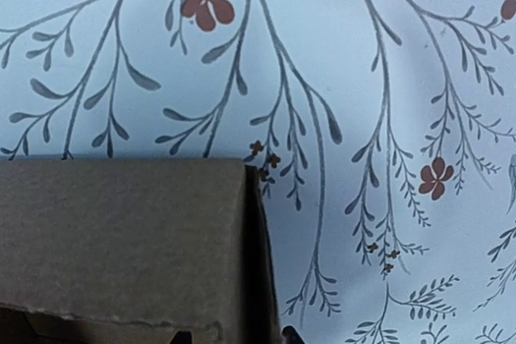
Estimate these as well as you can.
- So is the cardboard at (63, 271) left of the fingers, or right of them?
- From what I can see, left.
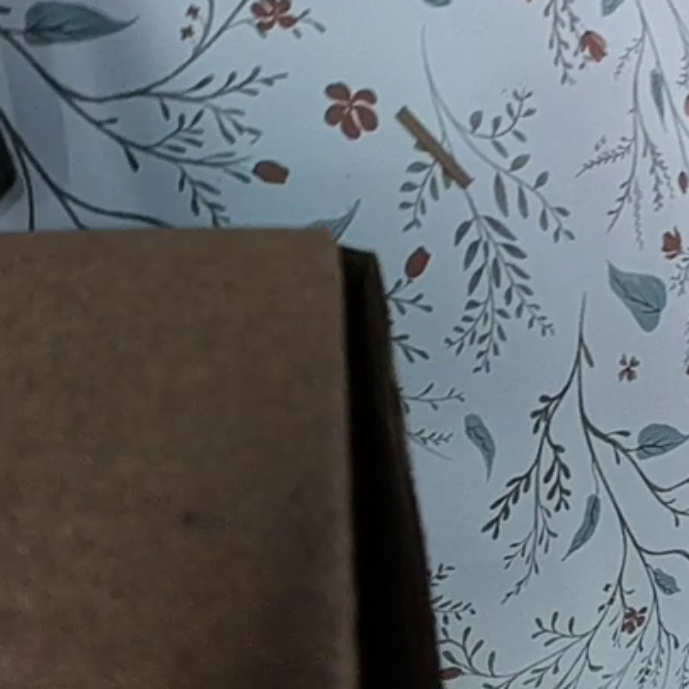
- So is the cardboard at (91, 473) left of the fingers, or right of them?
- From what I can see, left.
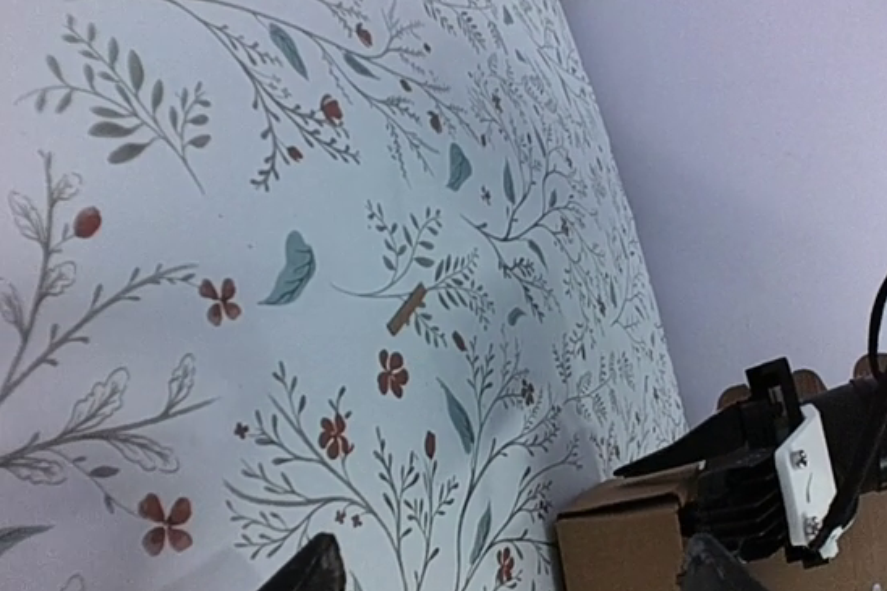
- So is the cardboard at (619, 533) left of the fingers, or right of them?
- From what I can see, right.
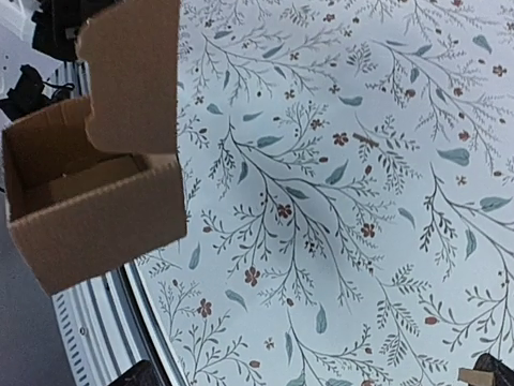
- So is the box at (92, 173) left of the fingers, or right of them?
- From what I can see, left.
